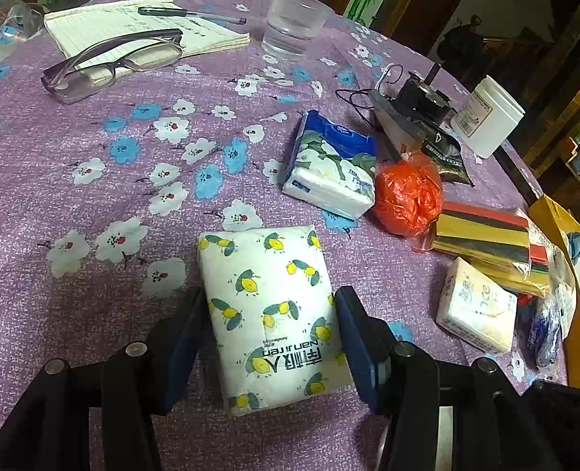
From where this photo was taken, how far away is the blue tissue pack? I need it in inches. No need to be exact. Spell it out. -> seven inches
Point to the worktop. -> (46,189)
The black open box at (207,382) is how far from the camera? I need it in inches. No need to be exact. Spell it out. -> not found
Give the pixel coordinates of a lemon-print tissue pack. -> (273,314)
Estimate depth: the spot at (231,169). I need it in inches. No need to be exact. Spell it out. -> seven inches
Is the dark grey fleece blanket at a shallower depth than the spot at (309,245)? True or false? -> no dark grey fleece blanket in this image
